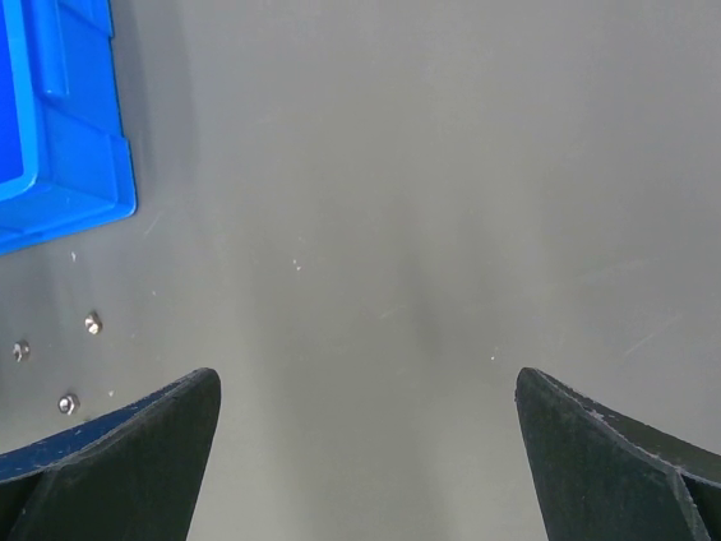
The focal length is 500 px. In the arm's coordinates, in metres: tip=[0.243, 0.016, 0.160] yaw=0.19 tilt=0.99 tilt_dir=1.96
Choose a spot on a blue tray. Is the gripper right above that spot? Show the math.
Blue tray: at (51, 166)
Spot straight below the gripper: (442, 366)
Gap right in the image ≈ -0.211 m
Gap up in the image ≈ 0.113 m
Image right, in the arm's axes = (cos(yaw), sin(yaw)) = (cos(0.19), sin(0.19)) = (0.982, 0.189)
Image up, in the arm's axes = (-sin(yaw), cos(yaw)) = (-0.189, 0.982)
Move = gap right × image right + gap up × image up = -0.211 × (0.982, 0.189) + 0.113 × (-0.189, 0.982) = (-0.229, 0.071) m
Target = tip + move = (0.243, 0.016) + (-0.229, 0.071) = (0.014, 0.087) m
Length of the move = √((-0.229)² + 0.071²) = 0.240 m
Lined up (within 0.02 m)? 0.240 ≥ 0.02, so no
